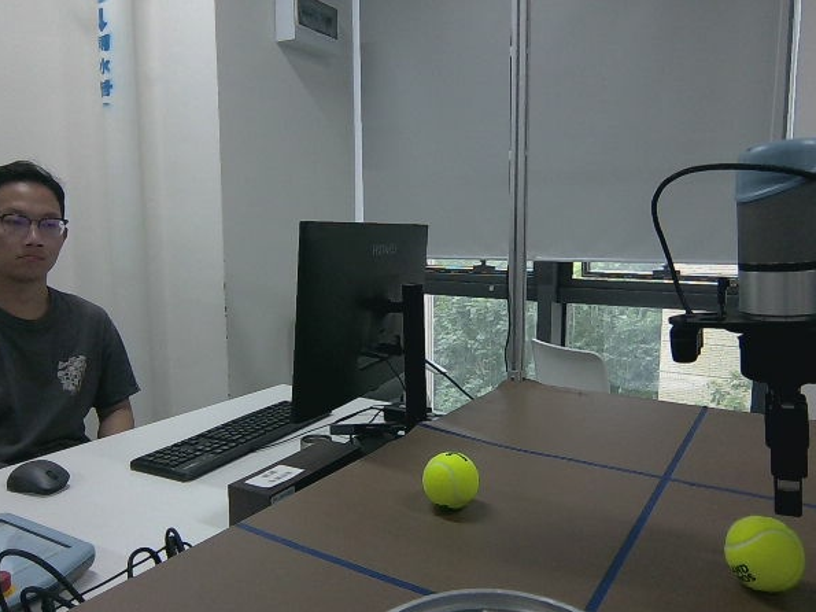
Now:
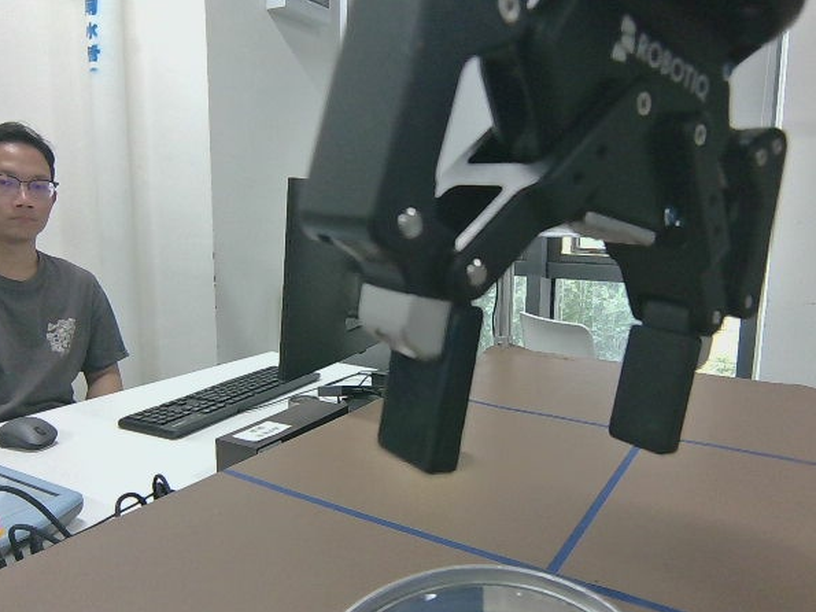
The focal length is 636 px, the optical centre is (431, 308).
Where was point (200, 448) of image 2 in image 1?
[213, 491]
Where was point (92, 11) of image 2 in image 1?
[105, 47]
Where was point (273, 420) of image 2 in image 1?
[285, 463]
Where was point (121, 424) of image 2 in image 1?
[133, 466]
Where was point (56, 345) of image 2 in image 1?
[67, 383]
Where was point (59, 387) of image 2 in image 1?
[70, 425]
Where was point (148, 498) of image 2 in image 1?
[161, 552]
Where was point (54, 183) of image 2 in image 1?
[64, 220]
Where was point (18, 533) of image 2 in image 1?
[29, 595]
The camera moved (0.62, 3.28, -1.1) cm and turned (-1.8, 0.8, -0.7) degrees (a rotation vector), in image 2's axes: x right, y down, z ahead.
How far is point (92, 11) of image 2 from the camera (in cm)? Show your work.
Match in image 1: (105, 47)
Lens distortion: small
Without the rotation = (105, 47) rotated by (1.8, -0.8, 0.7) degrees = (93, 17)
Shift in y = 17 - 11 = 6 px, too small to triangulate
Depth by eye ≈ 220.9 cm
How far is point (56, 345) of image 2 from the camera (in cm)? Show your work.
Match in image 1: (67, 383)
Lens distortion: small
Without the rotation = (67, 383) rotated by (1.8, -0.8, 0.7) degrees = (55, 359)
Shift in y = 359 - 345 = 14 px
Pixels from centre = 359 - 308 = 51 px
Depth = (focal length × move down - pixels from centre × move ahead) / shift = (636 × 3.28 - 51 × (-1.1)) / 14 = (2086.08 - (-56.1)) / 14 = 2142.18 / 14 = 153.0 cm
